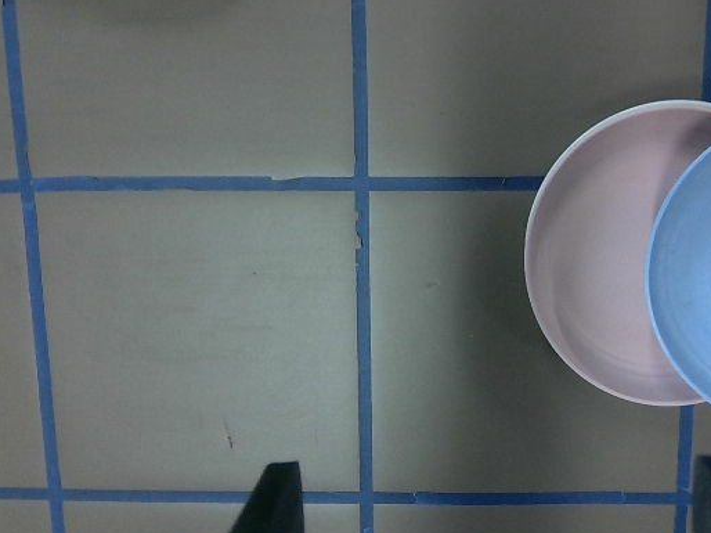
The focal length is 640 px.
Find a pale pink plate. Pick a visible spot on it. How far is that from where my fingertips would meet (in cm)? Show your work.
Where the fingertips would meet: pixel (493, 473), depth ≈ 16.0 cm
Pale pink plate: pixel (601, 195), depth ≈ 45.1 cm
Ahead = object depth - fingertip depth = 45.1 - 16.0 = 29.1 cm
Right of the fingertips ≈ 9.8 cm
Down from the fingertips ≈ -9.1 cm
Straight-line distance = sqrt(ahead^2 + right^2 + down^2) = sqrt(29.1^2 + 9.8^2 + (-9.1)^2) = 32.0 cm
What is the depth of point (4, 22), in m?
0.444
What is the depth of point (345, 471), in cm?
49.2
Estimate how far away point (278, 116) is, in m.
0.449
